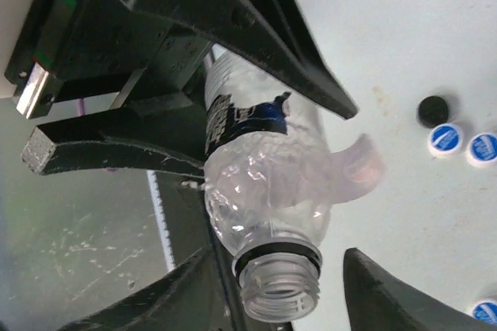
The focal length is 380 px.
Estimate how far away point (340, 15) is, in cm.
41.8
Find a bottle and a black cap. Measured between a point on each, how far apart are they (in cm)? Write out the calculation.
Bottle: at (267, 166), depth: about 13.4 cm
Black cap: at (432, 107), depth: about 36.0 cm
Difference in the image plane: about 17.2 cm
Depth difference = 36.0 - 13.4 = 22.6 cm
Total distance = sqrt(difference in the image plane^2 + depth difference^2) = sqrt(17.2^2 + 22.6^2) = 28.4 cm
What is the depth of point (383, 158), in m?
0.379
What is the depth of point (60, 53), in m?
0.121
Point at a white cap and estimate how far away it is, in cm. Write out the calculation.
Location: (486, 147)
Edge pixels: (485, 133), (485, 166)
Size in pixels = 166 - 133 = 33 px
True size: about 3.0 cm
Depth = focal length * true size / size in pixels = 380 * 3.0 / 33 = 34.5 cm
